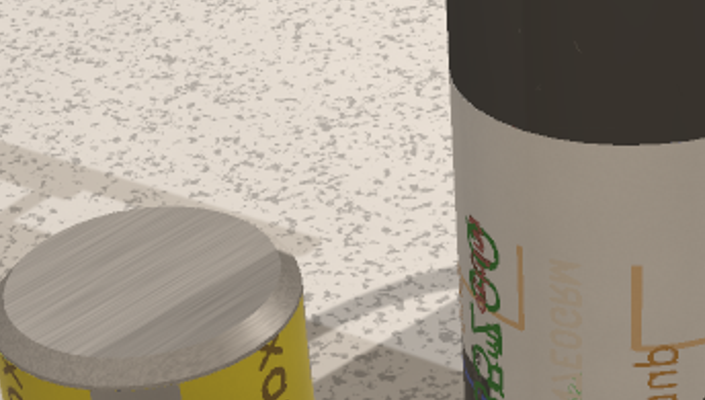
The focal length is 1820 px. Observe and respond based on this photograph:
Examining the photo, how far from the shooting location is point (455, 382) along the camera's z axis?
0.544 meters

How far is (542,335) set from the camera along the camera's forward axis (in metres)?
0.385

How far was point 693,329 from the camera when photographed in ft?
1.236

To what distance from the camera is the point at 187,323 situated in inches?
14.24

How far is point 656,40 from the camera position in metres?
0.342

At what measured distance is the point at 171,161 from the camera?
2.220ft
